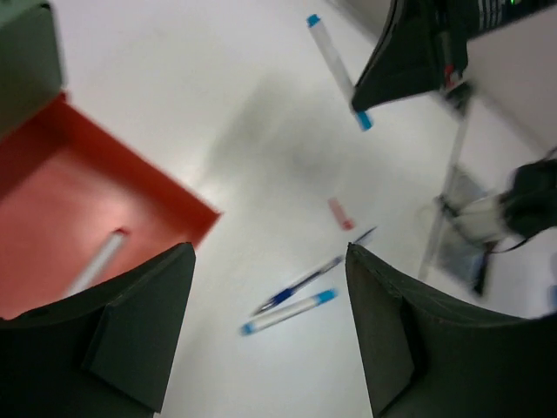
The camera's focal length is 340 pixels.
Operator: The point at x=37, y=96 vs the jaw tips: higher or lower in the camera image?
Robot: In the camera image, the point at x=37, y=96 appears higher than the jaw tips.
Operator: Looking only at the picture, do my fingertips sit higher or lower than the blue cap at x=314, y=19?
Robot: In the picture, the fingertips appear lower than the blue cap at x=314, y=19.
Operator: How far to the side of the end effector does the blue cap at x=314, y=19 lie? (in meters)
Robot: 0.038 m right to line up with the blue cap at x=314, y=19.
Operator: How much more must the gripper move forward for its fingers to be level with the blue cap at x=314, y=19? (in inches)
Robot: 9.4 in forward.
